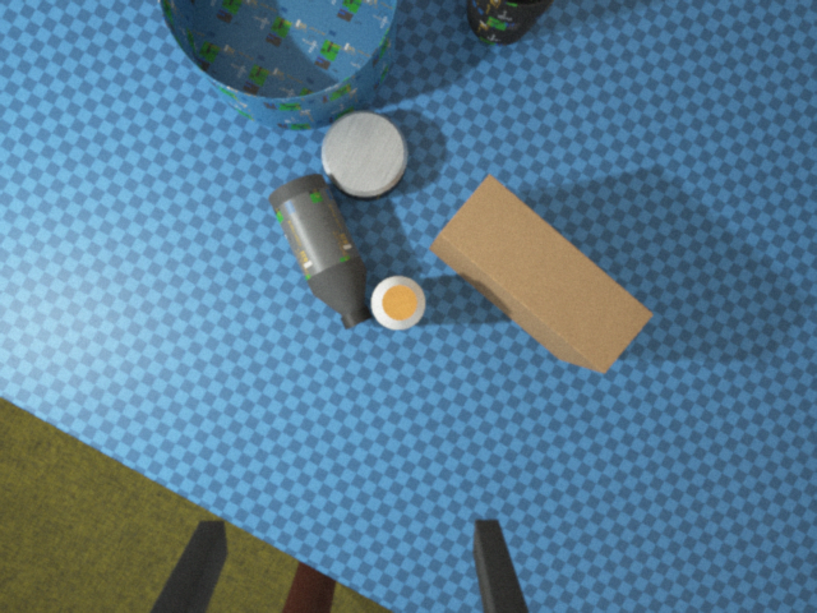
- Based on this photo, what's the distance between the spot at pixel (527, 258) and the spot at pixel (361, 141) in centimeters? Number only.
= 21
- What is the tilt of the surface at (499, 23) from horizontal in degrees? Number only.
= 82
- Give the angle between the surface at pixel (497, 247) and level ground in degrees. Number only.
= 0
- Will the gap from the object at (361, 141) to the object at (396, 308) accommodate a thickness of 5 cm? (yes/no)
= Yes
